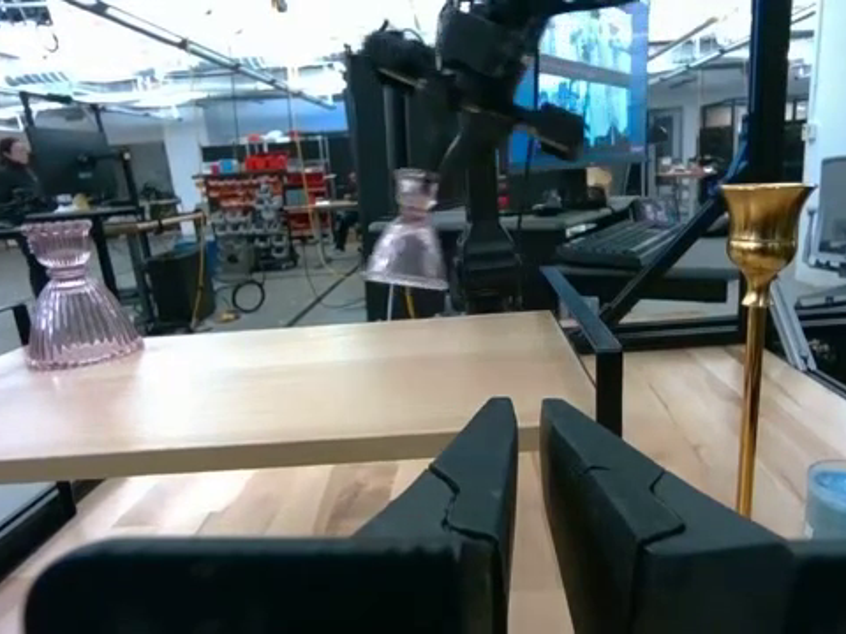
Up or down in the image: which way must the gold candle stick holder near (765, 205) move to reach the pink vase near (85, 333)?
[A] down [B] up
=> A
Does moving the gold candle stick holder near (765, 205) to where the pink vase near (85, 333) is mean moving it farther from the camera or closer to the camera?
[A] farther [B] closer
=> A
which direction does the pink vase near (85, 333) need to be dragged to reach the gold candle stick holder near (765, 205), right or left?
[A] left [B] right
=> B
